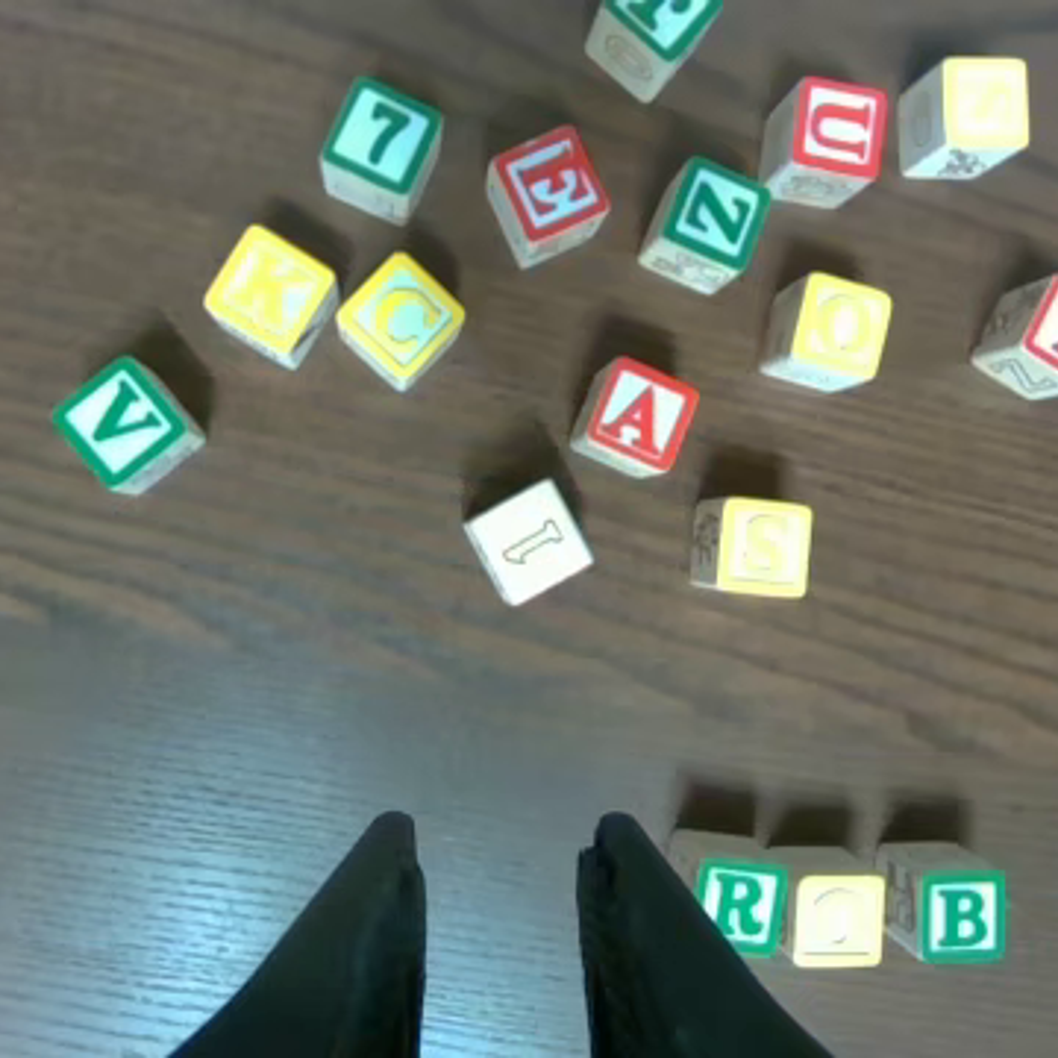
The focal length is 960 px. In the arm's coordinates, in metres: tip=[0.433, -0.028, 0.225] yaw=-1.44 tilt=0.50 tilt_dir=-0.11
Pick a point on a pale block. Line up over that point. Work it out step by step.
Pale block: at (524, 533)
Spot straight below the gripper: (401, 651)
Gap right in the picture ≈ 0.035 m
Gap up in the picture ≈ 0.040 m
Picture right, in the arm's axes = (cos(yaw), sin(yaw)) = (cos(-1.44), sin(-1.44)) = (0.130, -0.991)
Picture up, in the arm's axes = (-sin(yaw), cos(yaw)) = (0.991, 0.130)
Move = gap right × picture right + gap up × picture up = 0.035 × (0.130, -0.991) + 0.040 × (0.991, 0.130) = (0.044, -0.029) m
Goal = tip + move = (0.433, -0.028) + (0.044, -0.029) = (0.477, -0.057) m
Length of the move = √(0.044² + (-0.029)²) = 0.053 m
Lined up before the move (within 0.02 m)? 0.053 ≥ 0.02, so no
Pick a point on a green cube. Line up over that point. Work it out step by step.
Green cube: at (124, 424)
Spot straight below the gripper: (401, 651)
Gap right in the picture ≈ -0.086 m
Gap up in the picture ≈ 0.071 m
Picture right, in the arm's axes = (cos(yaw), sin(yaw)) = (cos(-1.44), sin(-1.44)) = (0.130, -0.991)
Picture up, in the arm's axes = (-sin(yaw), cos(yaw)) = (0.991, 0.130)
Move = gap right × picture right + gap up × picture up = -0.086 × (0.130, -0.991) + 0.071 × (0.991, 0.130) = (0.059, 0.094) m
Goal = tip + move = (0.433, -0.028) + (0.059, 0.094) = (0.492, 0.066) m
Length of the move = √(0.059² + 0.094²) = 0.111 m
Lined up before the move (within 0.02 m)? 0.111 ≥ 0.02, so no
